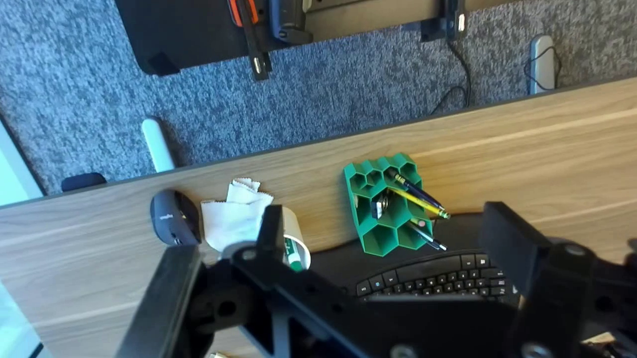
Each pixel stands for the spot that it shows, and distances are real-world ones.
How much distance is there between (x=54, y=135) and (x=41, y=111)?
88 mm

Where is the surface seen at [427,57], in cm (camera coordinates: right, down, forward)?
(37.2, -41.3, 123.9)

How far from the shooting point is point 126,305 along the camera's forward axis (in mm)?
661

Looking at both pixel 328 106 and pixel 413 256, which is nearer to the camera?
pixel 413 256

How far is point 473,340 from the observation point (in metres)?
0.082

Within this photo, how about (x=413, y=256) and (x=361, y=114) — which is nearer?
(x=413, y=256)

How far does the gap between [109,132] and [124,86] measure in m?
0.180

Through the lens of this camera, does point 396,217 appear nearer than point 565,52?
Yes

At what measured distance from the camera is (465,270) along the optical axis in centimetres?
63.1

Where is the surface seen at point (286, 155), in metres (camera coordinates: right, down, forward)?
(-0.048, -0.037, 0.567)

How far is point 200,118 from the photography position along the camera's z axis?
1287 mm

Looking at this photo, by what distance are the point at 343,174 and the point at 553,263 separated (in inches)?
19.00

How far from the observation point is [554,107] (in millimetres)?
558

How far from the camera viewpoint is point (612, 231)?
0.663m

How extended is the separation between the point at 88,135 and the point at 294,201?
1.036 m

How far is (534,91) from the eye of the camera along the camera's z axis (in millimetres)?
1248

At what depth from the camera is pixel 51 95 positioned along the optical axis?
3.958ft

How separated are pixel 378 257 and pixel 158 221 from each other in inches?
14.29

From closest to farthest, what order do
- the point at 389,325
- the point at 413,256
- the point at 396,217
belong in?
1. the point at 389,325
2. the point at 396,217
3. the point at 413,256

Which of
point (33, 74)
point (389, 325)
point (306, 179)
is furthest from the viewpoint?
point (33, 74)

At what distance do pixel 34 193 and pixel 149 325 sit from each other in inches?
62.04

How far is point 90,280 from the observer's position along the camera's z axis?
633 mm

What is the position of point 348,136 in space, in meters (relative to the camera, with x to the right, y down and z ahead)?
(0.047, -0.065, 0.562)
